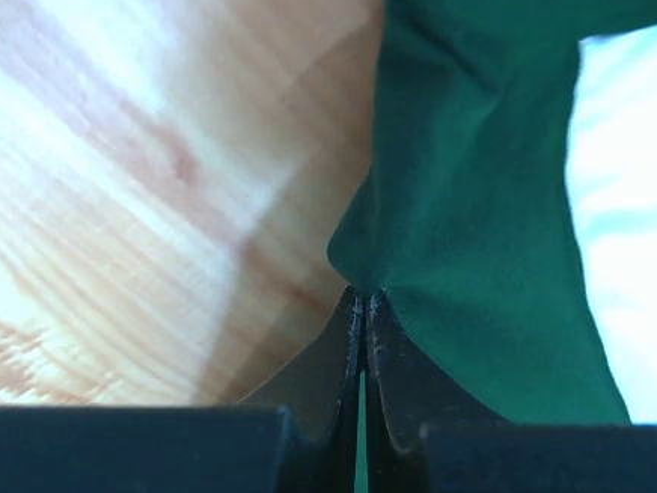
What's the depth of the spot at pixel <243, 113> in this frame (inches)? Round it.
7 in
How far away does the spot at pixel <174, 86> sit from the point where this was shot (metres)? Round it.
0.17 m
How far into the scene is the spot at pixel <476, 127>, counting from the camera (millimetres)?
182 mm
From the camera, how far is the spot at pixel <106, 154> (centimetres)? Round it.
17 cm
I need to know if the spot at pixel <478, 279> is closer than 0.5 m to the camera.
Yes
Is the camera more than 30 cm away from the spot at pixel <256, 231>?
No
